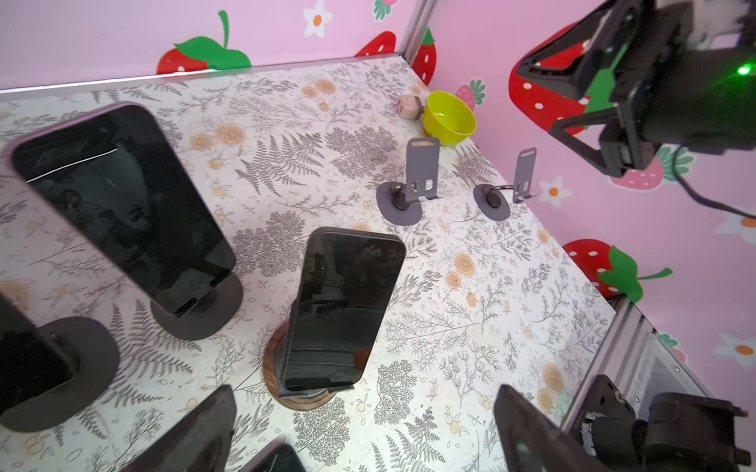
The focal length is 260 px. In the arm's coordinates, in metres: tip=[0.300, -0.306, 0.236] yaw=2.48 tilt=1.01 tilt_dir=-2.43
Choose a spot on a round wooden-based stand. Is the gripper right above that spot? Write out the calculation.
Round wooden-based stand: pixel (308, 404)
Going straight down, the gripper lands at: (302, 407)
Gap right in the picture ~ 0.005 m
Gap up in the picture ~ 0.003 m
Picture right, in the arm's axes = (cos(yaw), sin(yaw)) = (cos(2.48), sin(2.48)) = (-0.789, 0.614)
Picture up, in the arm's axes = (-sin(yaw), cos(yaw)) = (-0.614, -0.789)
Move = gap right * picture right + gap up * picture up = 0.005 * (-0.789, 0.614) + 0.003 * (-0.614, -0.789) = (-0.006, 0.001) m
Target = tip + move = (0.300, -0.306) + (-0.006, 0.001) = (0.294, -0.305) m
Length of the move = sqrt((-0.006)**2 + 0.001**2) = 0.006 m
Lined up (within 0.02 m)? 0.006 < 0.02, so yes
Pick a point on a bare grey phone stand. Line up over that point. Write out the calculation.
Bare grey phone stand: pixel (397, 195)
Going straight down, the gripper lands at: (302, 407)
Gap right in the picture ~ 0.124 m
Gap up in the picture ~ 0.288 m
Picture right, in the arm's axes = (cos(yaw), sin(yaw)) = (cos(2.48), sin(2.48)) = (-0.789, 0.614)
Picture up, in the arm's axes = (-sin(yaw), cos(yaw)) = (-0.614, -0.789)
Move = gap right * picture right + gap up * picture up = 0.124 * (-0.789, 0.614) + 0.288 * (-0.614, -0.789) = (-0.275, -0.151) m
Target = tip + move = (0.300, -0.306) + (-0.275, -0.151) = (0.025, -0.457) m
Length of the move = sqrt((-0.275)**2 + (-0.151)**2) = 0.314 m
Lined up before moving (within 0.02 m)? 0.314 >= 0.02, so no
